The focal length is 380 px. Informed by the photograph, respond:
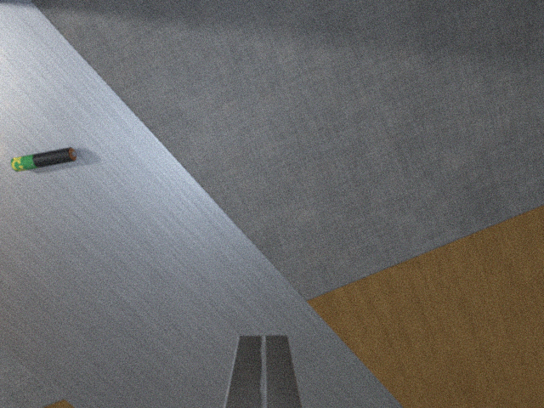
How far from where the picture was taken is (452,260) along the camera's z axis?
1208mm

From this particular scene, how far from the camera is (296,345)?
1.096ft

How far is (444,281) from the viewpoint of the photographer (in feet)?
4.034

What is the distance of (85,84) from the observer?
270mm

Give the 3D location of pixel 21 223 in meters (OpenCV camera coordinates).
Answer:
(-0.196, 0.015, 0.300)

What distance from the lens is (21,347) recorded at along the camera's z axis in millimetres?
333

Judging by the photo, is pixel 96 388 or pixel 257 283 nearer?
pixel 257 283

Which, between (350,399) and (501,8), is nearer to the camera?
(501,8)

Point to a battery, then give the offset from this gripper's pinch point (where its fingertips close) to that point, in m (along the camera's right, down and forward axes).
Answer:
[43,159], offset (-0.161, -0.077, 0.170)

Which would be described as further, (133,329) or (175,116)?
(133,329)

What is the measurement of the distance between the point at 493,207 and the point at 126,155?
285mm

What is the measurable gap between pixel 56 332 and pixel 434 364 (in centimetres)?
131.9

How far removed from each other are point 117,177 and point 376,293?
3.609 feet

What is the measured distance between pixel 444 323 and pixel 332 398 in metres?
1.081

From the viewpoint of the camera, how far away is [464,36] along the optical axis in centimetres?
26.3

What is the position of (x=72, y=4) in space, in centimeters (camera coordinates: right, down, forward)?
(-13.3, -13.3, 25.6)

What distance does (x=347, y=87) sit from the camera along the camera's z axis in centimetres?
27.2

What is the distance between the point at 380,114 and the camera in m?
0.278
